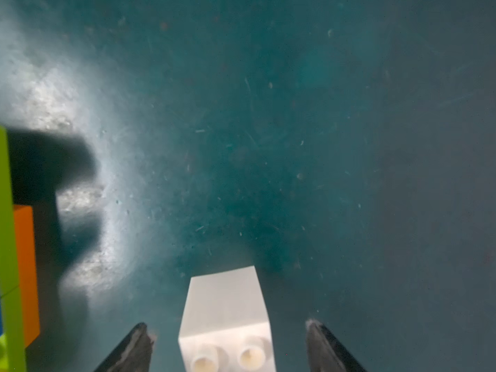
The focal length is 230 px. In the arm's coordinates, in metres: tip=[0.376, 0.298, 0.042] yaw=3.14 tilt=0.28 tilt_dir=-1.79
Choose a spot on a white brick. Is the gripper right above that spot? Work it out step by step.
White brick: at (226, 339)
Spot straight below the gripper: (231, 341)
Error right in the image ≈ -0.003 m
Error up in the image ≈ 0.011 m
Image right, in the arm's axes = (cos(yaw), sin(yaw)) = (cos(3.14), sin(3.14)) = (-1.000, 0.002)
Image up, in the arm's axes = (-sin(yaw), cos(yaw)) = (-0.002, -1.000)
Move = error right × image right + error up × image up = -0.003 × (-1.000, 0.002) + 0.011 × (-0.002, -1.000) = (0.003, -0.011) m
Target = tip + move = (0.376, 0.298) + (0.003, -0.011) = (0.379, 0.287) m
Length of the move = √(0.003² + (-0.011)²) = 0.011 m
Lined up (within 0.02 m)? 0.011 < 0.02, so yes
